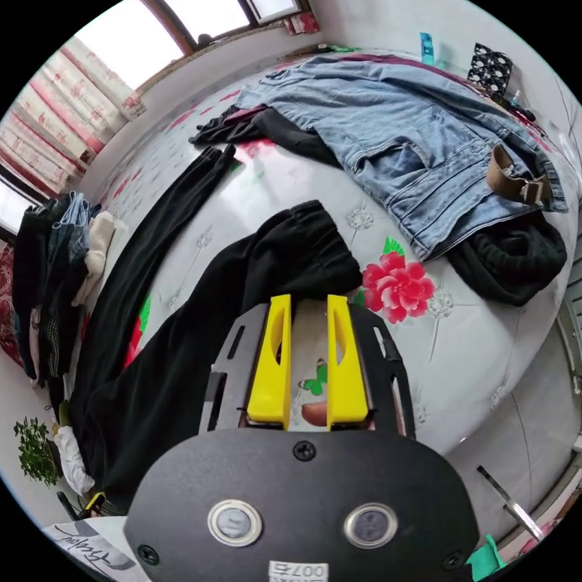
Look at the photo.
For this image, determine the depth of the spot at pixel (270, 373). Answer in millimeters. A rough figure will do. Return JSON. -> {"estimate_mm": 72}
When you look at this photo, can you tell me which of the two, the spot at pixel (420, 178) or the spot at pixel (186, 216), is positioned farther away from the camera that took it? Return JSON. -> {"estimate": "spot at pixel (186, 216)"}
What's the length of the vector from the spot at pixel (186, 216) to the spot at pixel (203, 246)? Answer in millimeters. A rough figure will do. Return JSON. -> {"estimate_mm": 97}
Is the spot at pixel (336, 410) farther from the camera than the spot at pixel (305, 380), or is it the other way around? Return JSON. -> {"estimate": "spot at pixel (305, 380)"}
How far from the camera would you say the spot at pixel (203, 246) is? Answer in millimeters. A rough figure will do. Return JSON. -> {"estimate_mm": 292}
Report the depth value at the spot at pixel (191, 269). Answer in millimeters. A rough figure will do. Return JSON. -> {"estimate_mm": 284}
